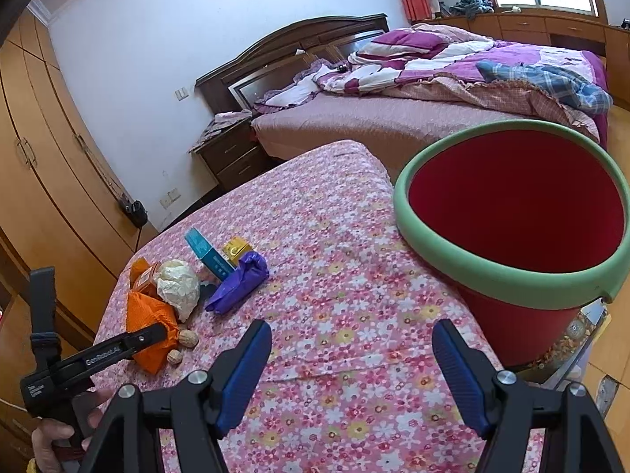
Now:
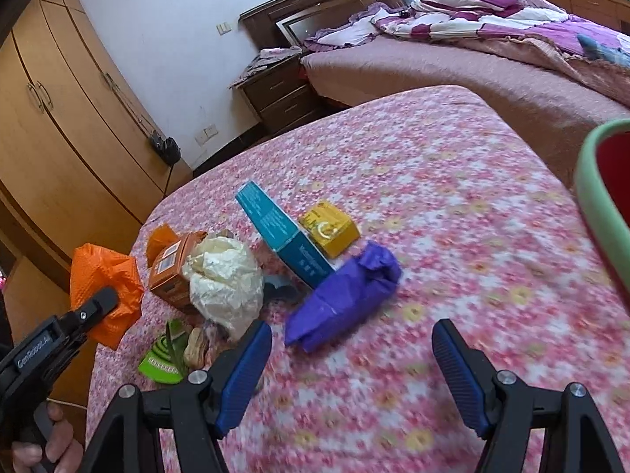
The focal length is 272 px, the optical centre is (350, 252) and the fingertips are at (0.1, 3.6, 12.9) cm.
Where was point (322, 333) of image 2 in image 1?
[224, 301]
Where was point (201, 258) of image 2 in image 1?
[164, 270]
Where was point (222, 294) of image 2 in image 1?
[174, 287]
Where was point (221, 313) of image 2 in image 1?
[174, 299]
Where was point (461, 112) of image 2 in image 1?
[338, 162]
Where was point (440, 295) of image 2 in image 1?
[289, 276]
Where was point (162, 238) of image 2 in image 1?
[140, 266]
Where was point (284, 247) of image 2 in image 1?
[204, 257]
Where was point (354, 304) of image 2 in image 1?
[240, 283]
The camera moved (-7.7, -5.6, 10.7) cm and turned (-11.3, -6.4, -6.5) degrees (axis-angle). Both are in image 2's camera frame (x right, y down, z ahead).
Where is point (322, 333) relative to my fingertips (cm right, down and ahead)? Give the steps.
Match in image 1: (224, 301)
Lens distortion: small
Without the rotation = (224, 301) rotated by (11.3, 6.4, 6.5) degrees = (259, 234)
Parallax in y = 234 − 333 = -99 px
Pixels from centre = 234 − 252 = -18 px
Depth = (focal length × move down − pixels from centre × move ahead) / parallax = (272 × (-5.6) − (-18) × 10.7) / (-99) = (-1523.2 − (-192.6)) / (-99) = -1330.6 / (-99) = 13.4 cm
Right of the camera ≈ -1.5 cm
Down from the camera ≈ 4.1 cm
Offset = (right, down, depth) − fingertips = (-1.5, 4.1, 13.4) − (0.1, 3.6, 12.9) = (-1.6, 0.5, 0.5) cm
Would closing now pinch that exact spot? yes
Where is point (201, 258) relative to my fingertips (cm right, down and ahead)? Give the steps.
Match in image 1: (164, 270)
Lens distortion: large, but it has little effect on this depth
Without the rotation = (164, 270) rotated by (11.3, 6.4, 6.5) degrees = (206, 198)
Parallax in y = 198 − 258 = -60 px
Pixels from centre = 198 − 252 = -54 px
Depth = (focal length × move down − pixels from centre × move ahead) / parallax = (272 × (-5.6) − (-54) × 10.7) / (-60) = (-1523.2 − (-577.8)) / (-60) = -945.4 / (-60) = 15.8 cm
Right of the camera ≈ -9.7 cm
Down from the camera ≈ 0.4 cm
Offset = (right, down, depth) − fingertips = (-9.7, 0.4, 15.8) − (0.1, 3.6, 12.9) = (-9.8, -3.2, 2.9) cm
Would closing now pinch that exact spot? no
